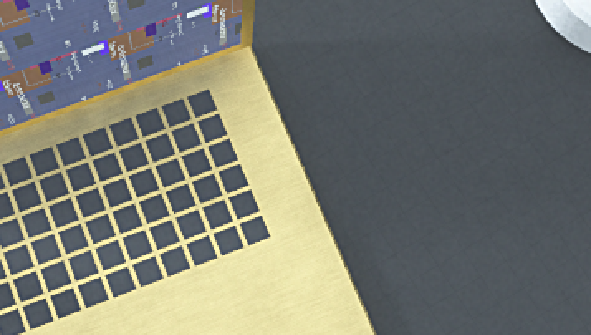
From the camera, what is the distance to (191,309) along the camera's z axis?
544mm

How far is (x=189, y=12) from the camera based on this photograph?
528mm

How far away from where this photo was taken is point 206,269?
0.552m

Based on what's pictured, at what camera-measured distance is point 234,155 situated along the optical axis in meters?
0.576

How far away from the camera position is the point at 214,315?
0.545 meters

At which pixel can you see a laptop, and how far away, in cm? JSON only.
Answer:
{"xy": [9, 169], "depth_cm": 55.0}

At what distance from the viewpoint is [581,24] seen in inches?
24.46

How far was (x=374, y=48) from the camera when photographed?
0.626 meters

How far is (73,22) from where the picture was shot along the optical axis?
48.3 cm
